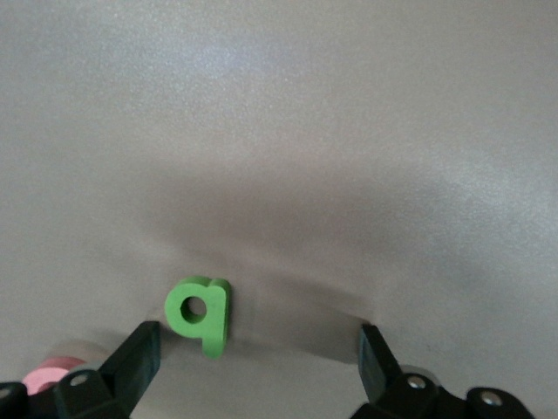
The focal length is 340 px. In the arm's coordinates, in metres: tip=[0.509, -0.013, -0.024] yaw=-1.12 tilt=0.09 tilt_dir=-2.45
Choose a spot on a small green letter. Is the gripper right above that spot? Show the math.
Small green letter: pixel (207, 326)
Spot straight below the gripper: (260, 341)
Gap right in the image ≈ -0.020 m
Gap up in the image ≈ 0.022 m
Image right, in the arm's axes = (cos(yaw), sin(yaw)) = (cos(-1.12), sin(-1.12)) = (0.436, -0.900)
Image up, in the arm's axes = (-sin(yaw), cos(yaw)) = (0.900, 0.436)
Move = gap right * image right + gap up * image up = -0.020 * (0.436, -0.900) + 0.022 * (0.900, 0.436) = (0.011, 0.028) m
New position = tip + move = (0.509, -0.013) + (0.011, 0.028) = (0.520, 0.015) m
Distance to move = sqrt(0.011^2 + 0.028^2) = 0.030 m
Lined up (within 0.02 m)? 0.030 >= 0.02, so no
